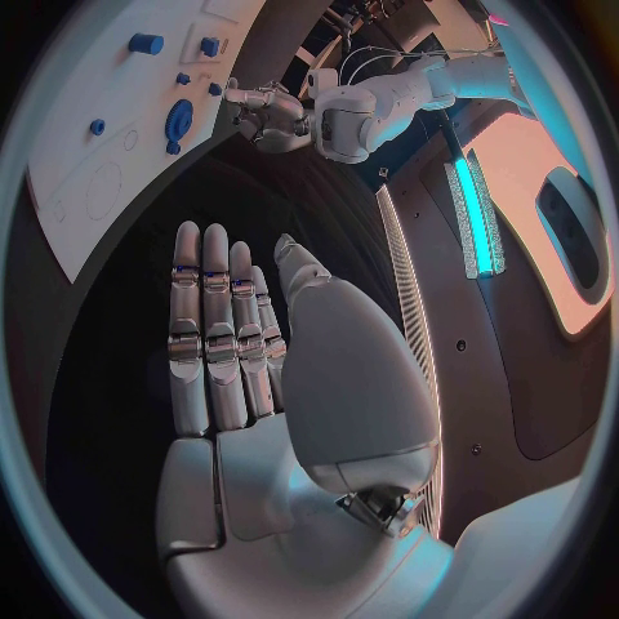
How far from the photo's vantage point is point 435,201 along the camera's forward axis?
1.499 m

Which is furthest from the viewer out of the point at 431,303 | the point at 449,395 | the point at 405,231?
the point at 405,231

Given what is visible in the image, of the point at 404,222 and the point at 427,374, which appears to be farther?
the point at 404,222

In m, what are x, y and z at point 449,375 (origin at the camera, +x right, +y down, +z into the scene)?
(1.099, 0.402, 1.006)

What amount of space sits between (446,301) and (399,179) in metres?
1.889

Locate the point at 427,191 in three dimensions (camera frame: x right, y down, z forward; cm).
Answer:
(151.8, -116.2, 162.8)

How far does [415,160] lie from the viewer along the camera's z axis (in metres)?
1.912

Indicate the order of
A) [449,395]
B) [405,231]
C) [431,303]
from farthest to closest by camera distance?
[405,231] → [431,303] → [449,395]

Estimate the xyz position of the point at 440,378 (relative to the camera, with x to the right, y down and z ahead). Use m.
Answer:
(1.052, 0.426, 1.058)

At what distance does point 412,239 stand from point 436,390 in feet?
4.416

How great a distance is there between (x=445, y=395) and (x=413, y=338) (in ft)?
1.551

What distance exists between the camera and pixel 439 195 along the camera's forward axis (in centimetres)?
146.3

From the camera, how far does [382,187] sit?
2.542 metres

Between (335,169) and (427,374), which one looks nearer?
(427,374)

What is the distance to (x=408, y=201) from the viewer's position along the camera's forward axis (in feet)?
6.290

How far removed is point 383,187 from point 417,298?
194.0 cm

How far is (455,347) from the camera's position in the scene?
40.19 inches

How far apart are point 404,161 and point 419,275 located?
179.9cm

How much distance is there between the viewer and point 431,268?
4.605 ft

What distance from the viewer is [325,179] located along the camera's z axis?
1.339m

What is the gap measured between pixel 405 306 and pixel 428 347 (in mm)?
398

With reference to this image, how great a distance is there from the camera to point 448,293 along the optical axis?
3.912 ft

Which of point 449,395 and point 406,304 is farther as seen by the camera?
point 406,304
